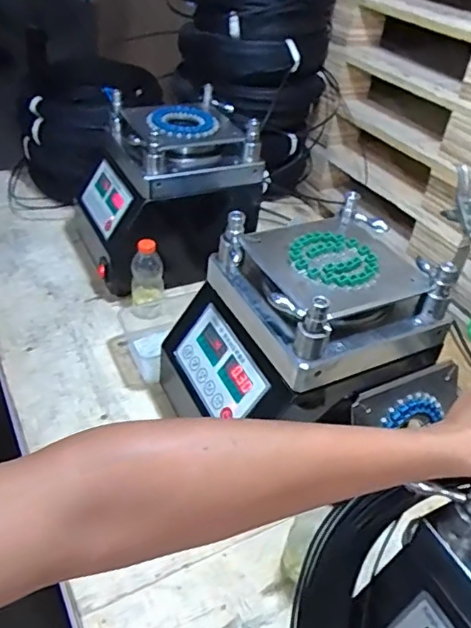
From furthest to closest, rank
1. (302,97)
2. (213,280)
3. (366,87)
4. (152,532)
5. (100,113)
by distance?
(366,87) > (302,97) > (100,113) > (213,280) > (152,532)

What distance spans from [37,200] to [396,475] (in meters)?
1.020

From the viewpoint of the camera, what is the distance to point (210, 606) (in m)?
0.600

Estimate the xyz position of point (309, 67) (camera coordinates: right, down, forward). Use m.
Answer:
(0.158, -0.528, 1.162)

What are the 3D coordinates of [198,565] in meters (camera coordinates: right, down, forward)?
(-0.041, 0.283, 0.632)

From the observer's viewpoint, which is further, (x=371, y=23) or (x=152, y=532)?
(x=371, y=23)

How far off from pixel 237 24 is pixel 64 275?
0.616 m

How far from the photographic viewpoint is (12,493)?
268 millimetres

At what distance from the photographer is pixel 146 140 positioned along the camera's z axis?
0.825 m

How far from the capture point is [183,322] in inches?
28.88

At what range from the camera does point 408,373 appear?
0.666 meters

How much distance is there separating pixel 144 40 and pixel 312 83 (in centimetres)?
39.8

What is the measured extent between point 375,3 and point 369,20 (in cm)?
14.5

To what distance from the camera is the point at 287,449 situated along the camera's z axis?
333 mm

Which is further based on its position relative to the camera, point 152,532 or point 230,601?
point 230,601

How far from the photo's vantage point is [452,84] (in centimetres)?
106.4

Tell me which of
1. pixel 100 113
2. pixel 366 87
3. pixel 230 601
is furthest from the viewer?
pixel 366 87

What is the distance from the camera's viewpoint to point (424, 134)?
1.160 m

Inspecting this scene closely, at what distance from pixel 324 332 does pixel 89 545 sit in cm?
32.7

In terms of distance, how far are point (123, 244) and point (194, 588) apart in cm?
55.2

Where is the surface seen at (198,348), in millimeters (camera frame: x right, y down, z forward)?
(-46, 44, 701)

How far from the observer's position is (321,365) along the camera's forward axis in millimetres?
570
